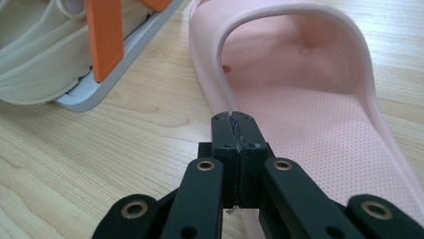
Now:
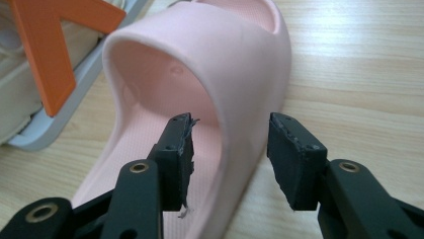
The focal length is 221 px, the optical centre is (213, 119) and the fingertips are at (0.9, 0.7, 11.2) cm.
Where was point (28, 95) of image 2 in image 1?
[80, 59]
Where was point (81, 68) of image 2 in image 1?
[129, 41]
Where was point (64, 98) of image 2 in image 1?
[111, 67]
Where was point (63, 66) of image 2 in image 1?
[116, 36]
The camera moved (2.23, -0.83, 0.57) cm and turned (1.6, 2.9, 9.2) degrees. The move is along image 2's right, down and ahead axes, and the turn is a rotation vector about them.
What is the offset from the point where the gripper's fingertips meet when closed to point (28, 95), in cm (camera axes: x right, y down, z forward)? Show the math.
In image 1: (80, 59)
Lens distortion: small
Corrected for the turn = (80, 59) rotated by (-1.6, -2.9, -9.2) degrees = (57, 87)
Shift in x = 57 - 28 = 29 px
Pixels from centre = 57 - 213 = -156 px
Depth = (focal length * move right - pixels from centre * move ahead) / shift = (221 * 2.23 - (-156) * 0.57) / 29 = (492.83 - (-88.92)) / 29 = 581.75 / 29 = 20.1 cm
Right of the camera ~ -17.0 cm
Down from the camera ~ -2.2 cm
Offset = (right, down, depth) - fingertips = (-17.0, -2.2, 20.1) - (0.9, 0.7, 11.2) = (-17.9, -2.9, 8.9) cm
Between the fingers? no
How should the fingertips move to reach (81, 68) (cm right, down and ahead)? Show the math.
In image 1: (129, 41)
Lens distortion: small
Corrected for the turn = (129, 41) rotated by (-1.6, -2.9, -9.2) degrees = (106, 62)
Shift in x = 106 - 81 = 25 px
Pixels from centre = 106 - 213 = -107 px
Depth = (focal length * move right - pixels from centre * move ahead) / shift = (221 * 2.23 - (-107) * 0.57) / 25 = (492.83 - (-60.99)) / 25 = 553.82 / 25 = 22.2 cm
Right of the camera ~ -13.4 cm
Down from the camera ~ -5.2 cm
Offset = (right, down, depth) - fingertips = (-13.4, -5.2, 22.2) - (0.9, 0.7, 11.2) = (-14.3, -5.9, 11.0) cm
Between the fingers? no
